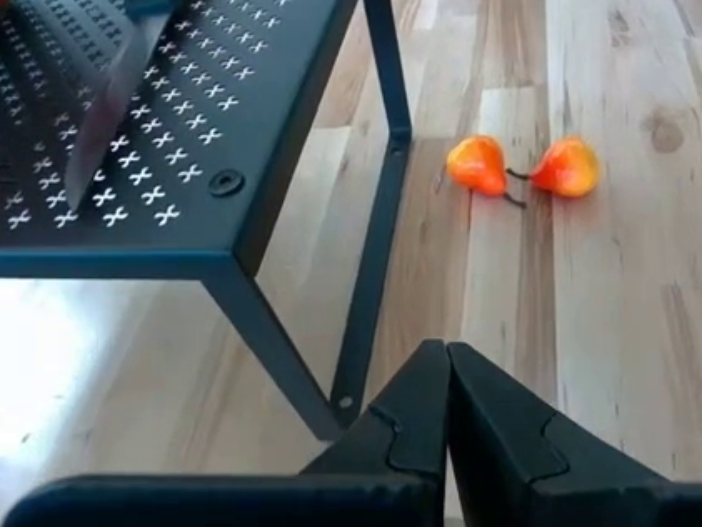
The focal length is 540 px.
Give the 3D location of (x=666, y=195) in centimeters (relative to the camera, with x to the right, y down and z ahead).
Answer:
(16.6, -3.6, 27.2)

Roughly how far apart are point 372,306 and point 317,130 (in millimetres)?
163

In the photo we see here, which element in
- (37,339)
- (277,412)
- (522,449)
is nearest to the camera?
(522,449)

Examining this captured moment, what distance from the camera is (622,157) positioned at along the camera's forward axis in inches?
11.65

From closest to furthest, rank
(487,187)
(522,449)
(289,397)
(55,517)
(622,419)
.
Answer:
(55,517)
(522,449)
(289,397)
(622,419)
(487,187)

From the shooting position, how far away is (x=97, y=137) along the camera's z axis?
0.164 metres

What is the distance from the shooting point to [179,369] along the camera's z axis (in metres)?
0.282

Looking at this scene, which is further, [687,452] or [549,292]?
[549,292]

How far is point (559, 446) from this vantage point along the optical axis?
62 millimetres

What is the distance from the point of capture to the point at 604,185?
287mm

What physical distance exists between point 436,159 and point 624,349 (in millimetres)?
164

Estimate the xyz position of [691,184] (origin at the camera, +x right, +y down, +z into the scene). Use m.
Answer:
(0.180, -0.042, 0.272)

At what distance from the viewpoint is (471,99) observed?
0.365m

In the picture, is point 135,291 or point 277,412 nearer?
point 277,412

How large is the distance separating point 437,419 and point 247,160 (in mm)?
97

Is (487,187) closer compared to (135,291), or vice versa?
(487,187)

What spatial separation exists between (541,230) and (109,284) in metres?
0.255

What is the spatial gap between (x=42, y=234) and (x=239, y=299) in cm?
5.3

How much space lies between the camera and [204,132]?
159 mm

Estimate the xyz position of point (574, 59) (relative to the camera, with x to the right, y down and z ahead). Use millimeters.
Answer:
(154, -141, 365)

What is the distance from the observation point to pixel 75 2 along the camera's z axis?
9.65 inches

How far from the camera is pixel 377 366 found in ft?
0.829

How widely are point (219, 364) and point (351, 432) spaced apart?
0.730ft
